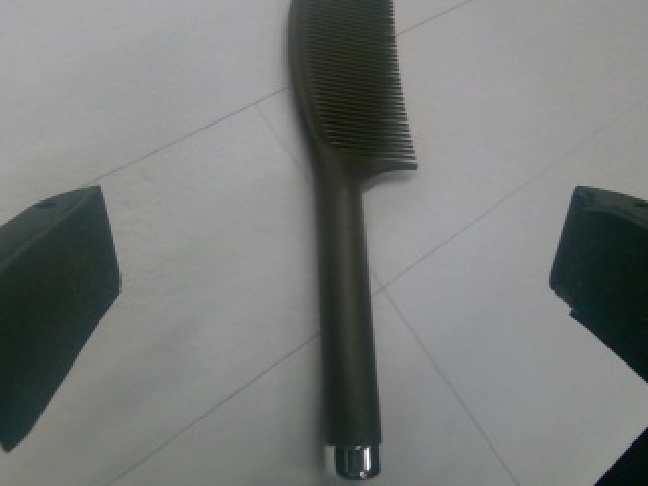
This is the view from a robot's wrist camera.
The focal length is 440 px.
<question>Report the point-to-point distance between the spot at <314, 138> and the comb at pixel <347, 252>. (Unit: cm)</question>
<answer>4.9 cm.</answer>
<question>Estimate depth: the comb at pixel <347, 252>. (Unit: cm)</question>
<answer>16.6 cm.</answer>
<question>Range to the spot at <337, 466>, in cm?</question>
<answer>15.0 cm.</answer>
